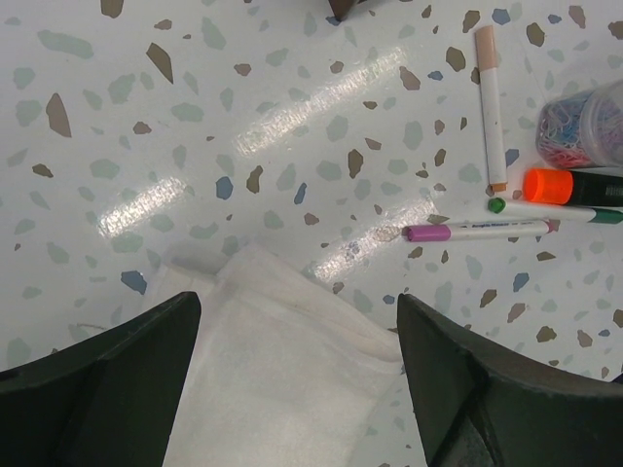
> Depth reading at the folded cloth at (282, 379)?
[A] 257 mm
[B] 162 mm
A
> Depth reading at pixel (63, 266)?
[A] 251 mm
[B] 171 mm
[C] 368 mm
[D] 117 mm
A
> Depth reading at pixel (338, 216)?
[A] 282 mm
[B] 136 mm
[C] 585 mm
A
> Depth reading at pixel (524, 145)?
[A] 2748 mm
[B] 632 mm
[C] 1318 mm
[D] 303 mm
D
> Depth reading at pixel (117, 270)?
[A] 1039 mm
[B] 129 mm
[C] 518 mm
[D] 258 mm
D
> Depth reading at pixel (175, 42)?
[A] 421 mm
[B] 248 mm
B
> I'm checking: pixel (539, 118) further than 400 mm from the camera?
[A] Yes
[B] No
B
> How far is pixel (102, 99) from where the picture was taken?
[A] 145 mm
[B] 244 mm
[C] 411 mm
B
